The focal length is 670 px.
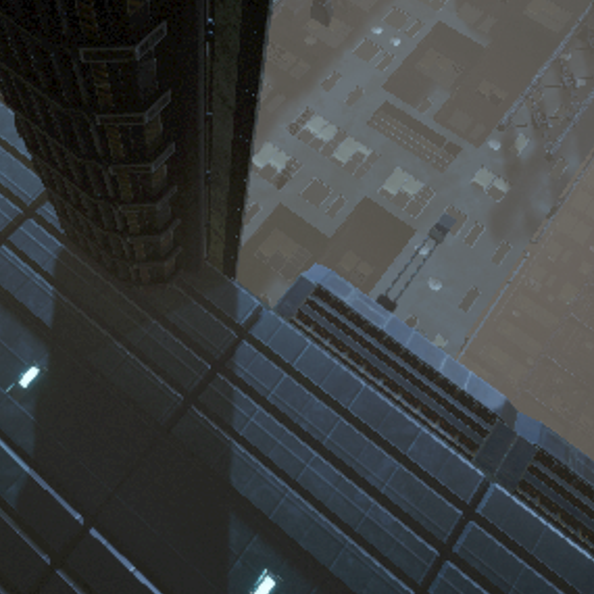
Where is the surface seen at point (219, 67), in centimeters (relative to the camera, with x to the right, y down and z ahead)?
(-113, -332, 925)

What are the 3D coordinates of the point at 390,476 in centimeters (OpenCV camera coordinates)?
(186, 368, 1491)

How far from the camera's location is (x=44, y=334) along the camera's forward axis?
1500cm

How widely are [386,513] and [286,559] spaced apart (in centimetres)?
226

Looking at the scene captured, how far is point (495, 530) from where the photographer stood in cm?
1493

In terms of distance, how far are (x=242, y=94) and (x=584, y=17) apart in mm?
32659

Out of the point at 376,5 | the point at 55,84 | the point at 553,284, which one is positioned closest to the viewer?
the point at 55,84

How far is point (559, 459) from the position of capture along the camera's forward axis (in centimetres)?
1611

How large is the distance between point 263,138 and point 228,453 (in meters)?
22.2

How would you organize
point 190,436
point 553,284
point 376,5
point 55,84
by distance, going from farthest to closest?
point 553,284 > point 376,5 > point 190,436 > point 55,84

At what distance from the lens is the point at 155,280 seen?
14.7 metres

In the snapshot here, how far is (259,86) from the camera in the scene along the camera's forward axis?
8.91 metres

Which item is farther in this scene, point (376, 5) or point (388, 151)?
point (376, 5)

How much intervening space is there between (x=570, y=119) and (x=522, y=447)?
74.2 feet

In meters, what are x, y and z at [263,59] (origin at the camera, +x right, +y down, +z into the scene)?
(-0.45, -3.10, 8.38)

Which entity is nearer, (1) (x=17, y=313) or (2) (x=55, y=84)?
(2) (x=55, y=84)

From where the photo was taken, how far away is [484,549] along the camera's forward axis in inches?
580

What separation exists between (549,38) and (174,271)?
3205 cm

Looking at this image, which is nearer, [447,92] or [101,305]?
[101,305]

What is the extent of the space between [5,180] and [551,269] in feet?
178

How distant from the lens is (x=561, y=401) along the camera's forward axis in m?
58.9

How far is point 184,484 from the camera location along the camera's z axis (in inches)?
569

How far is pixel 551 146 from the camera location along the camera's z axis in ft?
108
